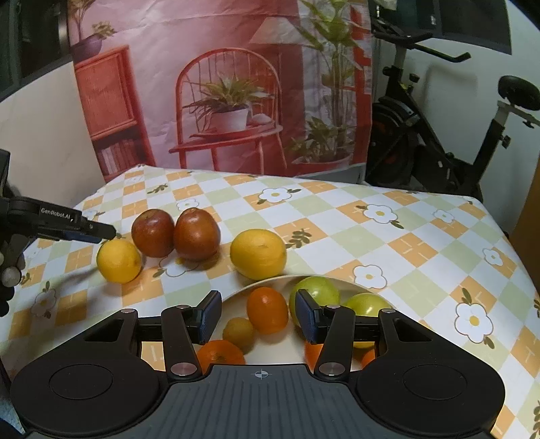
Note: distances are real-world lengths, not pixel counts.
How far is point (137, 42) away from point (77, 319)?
83.8cm

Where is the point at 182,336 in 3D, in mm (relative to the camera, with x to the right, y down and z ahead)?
(-24, 32, 74)

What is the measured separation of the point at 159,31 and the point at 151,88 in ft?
0.705

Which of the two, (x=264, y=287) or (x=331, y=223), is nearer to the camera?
(x=264, y=287)

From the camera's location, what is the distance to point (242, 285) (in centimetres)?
27.5

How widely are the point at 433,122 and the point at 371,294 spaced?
4.592ft

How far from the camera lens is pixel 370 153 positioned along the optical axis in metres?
1.254

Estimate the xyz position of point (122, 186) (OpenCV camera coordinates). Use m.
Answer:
(-0.336, -0.122, 0.548)

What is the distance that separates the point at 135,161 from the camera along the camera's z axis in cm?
81.7

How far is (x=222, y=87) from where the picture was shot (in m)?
0.795

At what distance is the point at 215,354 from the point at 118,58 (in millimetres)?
903

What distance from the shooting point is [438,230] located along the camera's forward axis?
12.28 inches

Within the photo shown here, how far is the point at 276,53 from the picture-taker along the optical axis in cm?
77.9

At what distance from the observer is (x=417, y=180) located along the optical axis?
3.552 feet

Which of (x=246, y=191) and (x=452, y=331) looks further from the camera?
(x=246, y=191)

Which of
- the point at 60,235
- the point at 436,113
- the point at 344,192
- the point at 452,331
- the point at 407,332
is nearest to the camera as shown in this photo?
the point at 407,332

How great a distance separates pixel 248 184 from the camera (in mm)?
477

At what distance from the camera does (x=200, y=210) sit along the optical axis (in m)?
0.303

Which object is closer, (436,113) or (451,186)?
(451,186)

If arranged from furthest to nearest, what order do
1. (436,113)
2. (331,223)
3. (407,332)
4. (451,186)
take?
(436,113)
(451,186)
(331,223)
(407,332)

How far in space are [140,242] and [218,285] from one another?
11.4cm

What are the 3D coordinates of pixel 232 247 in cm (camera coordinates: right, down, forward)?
(-2.8, 1.2, 26.7)

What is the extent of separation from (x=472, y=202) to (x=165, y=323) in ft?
1.841
